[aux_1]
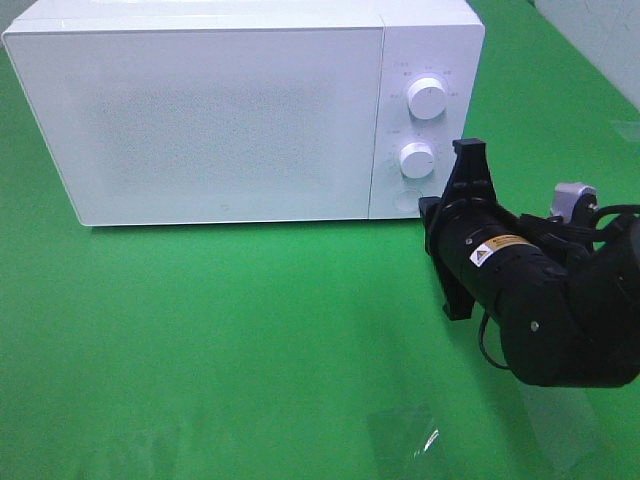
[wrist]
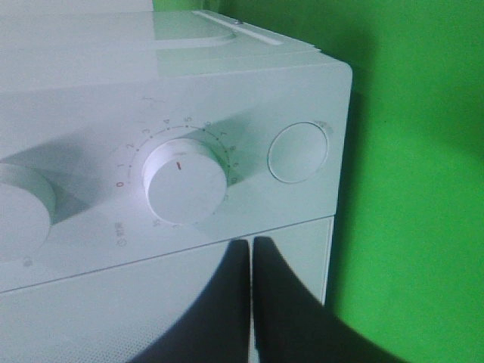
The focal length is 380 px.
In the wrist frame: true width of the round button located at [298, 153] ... 3.4 centimetres
